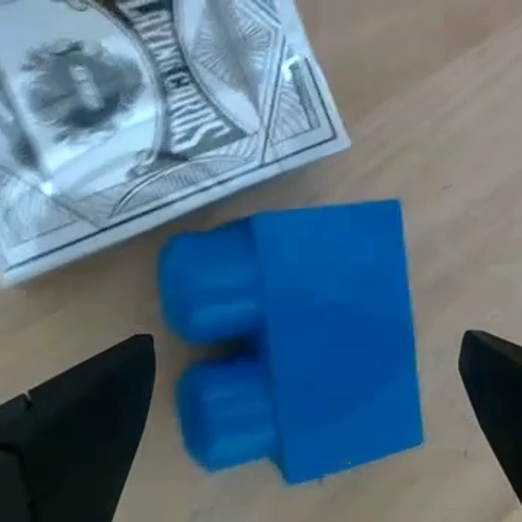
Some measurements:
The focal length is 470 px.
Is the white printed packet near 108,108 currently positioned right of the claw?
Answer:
Nope
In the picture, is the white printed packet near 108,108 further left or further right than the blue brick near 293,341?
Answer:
Left
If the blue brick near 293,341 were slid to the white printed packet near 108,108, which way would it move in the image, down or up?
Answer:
Up
